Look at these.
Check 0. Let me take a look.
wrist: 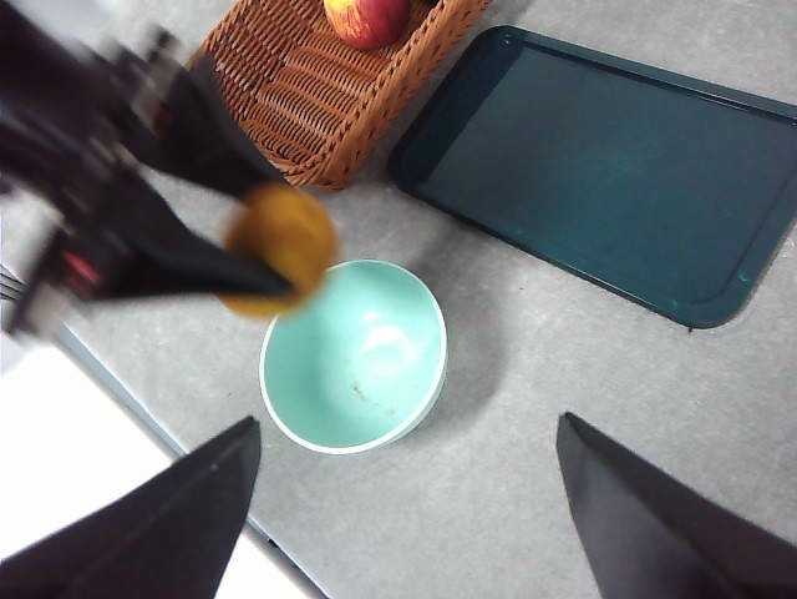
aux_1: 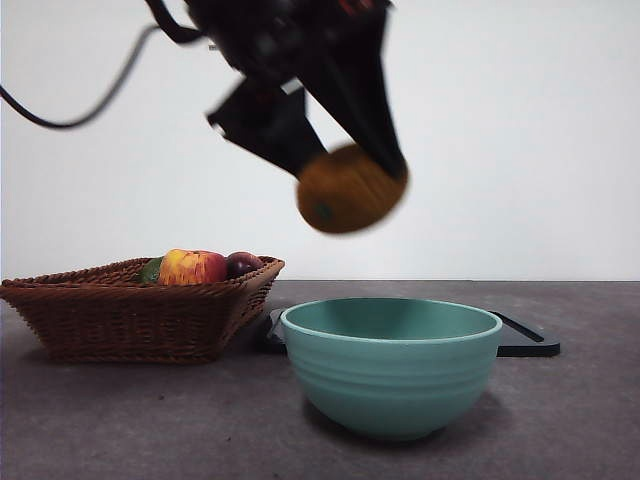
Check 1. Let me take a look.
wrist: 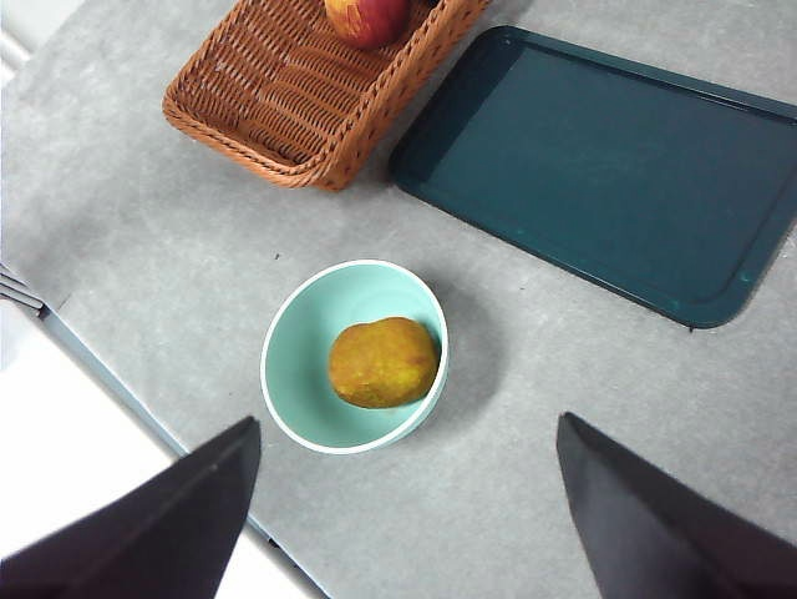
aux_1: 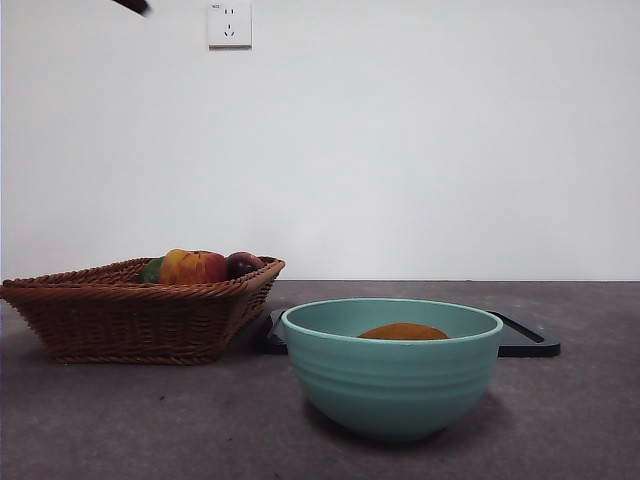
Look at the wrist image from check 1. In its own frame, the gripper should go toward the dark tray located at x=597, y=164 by 13.1 cm right and 1.7 cm up.
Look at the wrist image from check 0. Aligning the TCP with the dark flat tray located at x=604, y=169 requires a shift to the right.
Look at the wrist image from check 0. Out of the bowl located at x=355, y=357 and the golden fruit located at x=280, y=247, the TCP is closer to the golden fruit.
